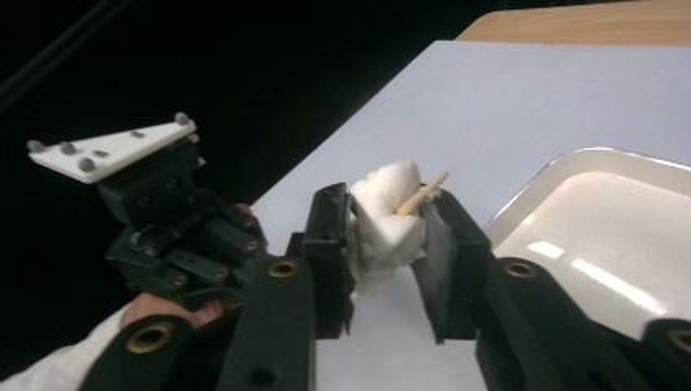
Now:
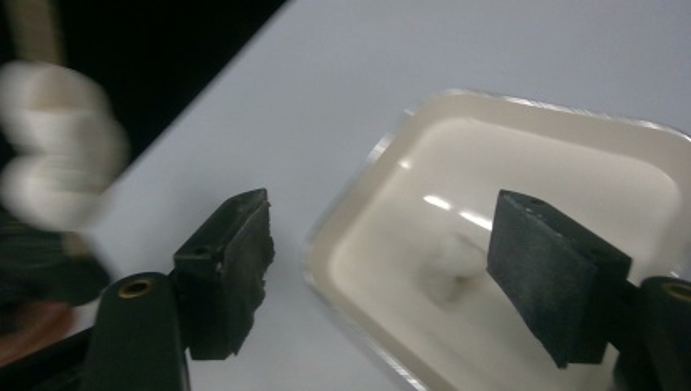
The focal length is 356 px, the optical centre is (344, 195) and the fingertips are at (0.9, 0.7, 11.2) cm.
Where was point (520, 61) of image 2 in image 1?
[671, 123]
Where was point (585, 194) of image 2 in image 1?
out of view
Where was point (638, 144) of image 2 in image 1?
out of view
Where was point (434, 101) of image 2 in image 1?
[575, 155]
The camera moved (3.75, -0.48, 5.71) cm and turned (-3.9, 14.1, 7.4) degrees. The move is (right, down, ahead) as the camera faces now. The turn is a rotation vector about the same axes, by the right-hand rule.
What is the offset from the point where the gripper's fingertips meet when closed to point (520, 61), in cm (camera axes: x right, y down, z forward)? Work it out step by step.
In image 1: (671, 123)
Lens distortion: small
Corrected for the turn = (671, 123) rotated by (3.9, -14.1, -7.4) degrees = (530, 81)
Disparity in y = 81 - 61 = 20 px
Pixels from centre = 81 - 195 = -114 px
Depth = (focal length × move down - pixels from centre × move ahead) / disparity = (356 × (-0.48) - (-114) × 5.71) / 20 = (-170.88 - (-650.94)) / 20 = 480.06 / 20 = 24.0 cm
Right of the camera ≈ 12.0 cm
Down from the camera ≈ -9.1 cm
From the fingertips = (right, down, depth) - fingertips = (12.0, -9.1, 24.0) - (0.9, 0.7, 11.2) = (11.1, -9.8, 12.8) cm
Would the fingertips close on that exact spot? no
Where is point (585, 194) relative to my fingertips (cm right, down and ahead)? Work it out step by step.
In image 1: out of view, so can't triangulate
Depth by eye ≈ 16.8 cm
Right of the camera = (x - centre x) × depth / focal length = (585 - 344) × 16.8 / 356 = 11.4 cm
Down from the camera = (y - centre y) × depth / focal length = (194 - 195) × 16.8 / 356 = 0.0 cm
From the fingertips = (right, down, depth) - fingertips = (11.4, 0.0, 16.8) - (0.9, 0.7, 11.2) = (10.5, -0.7, 5.6) cm
Would the fingertips close on that exact spot? no
